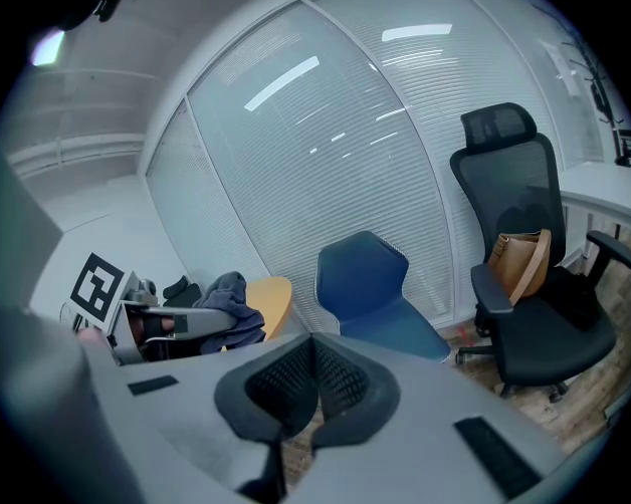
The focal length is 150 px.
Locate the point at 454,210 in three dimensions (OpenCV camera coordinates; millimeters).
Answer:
(634, -192, 535)

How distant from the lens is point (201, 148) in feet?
2.427

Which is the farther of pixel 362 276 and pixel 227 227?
pixel 227 227

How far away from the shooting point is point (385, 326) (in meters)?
0.572

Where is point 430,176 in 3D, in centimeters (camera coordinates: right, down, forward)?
(49.9, -33.1, 52.5)

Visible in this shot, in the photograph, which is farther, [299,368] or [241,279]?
[241,279]

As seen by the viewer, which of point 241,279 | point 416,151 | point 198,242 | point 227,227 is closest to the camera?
point 241,279

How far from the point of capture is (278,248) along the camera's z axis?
0.873 meters

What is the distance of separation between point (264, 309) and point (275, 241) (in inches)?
16.76

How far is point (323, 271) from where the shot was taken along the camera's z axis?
66.9 cm

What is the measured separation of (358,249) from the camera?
2.147 ft

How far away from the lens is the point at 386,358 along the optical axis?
0.065 m

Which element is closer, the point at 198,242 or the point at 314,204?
the point at 314,204

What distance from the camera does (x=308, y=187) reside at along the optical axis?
69.7 cm

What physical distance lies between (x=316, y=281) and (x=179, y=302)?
145.0 cm

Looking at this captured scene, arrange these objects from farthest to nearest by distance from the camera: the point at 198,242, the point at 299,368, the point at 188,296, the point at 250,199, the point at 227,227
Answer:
the point at 188,296, the point at 198,242, the point at 227,227, the point at 250,199, the point at 299,368

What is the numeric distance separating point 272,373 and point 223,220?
1046 millimetres

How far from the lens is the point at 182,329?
11.2 centimetres

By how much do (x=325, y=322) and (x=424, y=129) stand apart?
123.0 centimetres

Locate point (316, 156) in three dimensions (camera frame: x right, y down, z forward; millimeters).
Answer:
(2, -443, 631)

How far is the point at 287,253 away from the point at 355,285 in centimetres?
42.4

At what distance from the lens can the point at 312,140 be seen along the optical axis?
605 millimetres

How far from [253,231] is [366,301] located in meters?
0.737
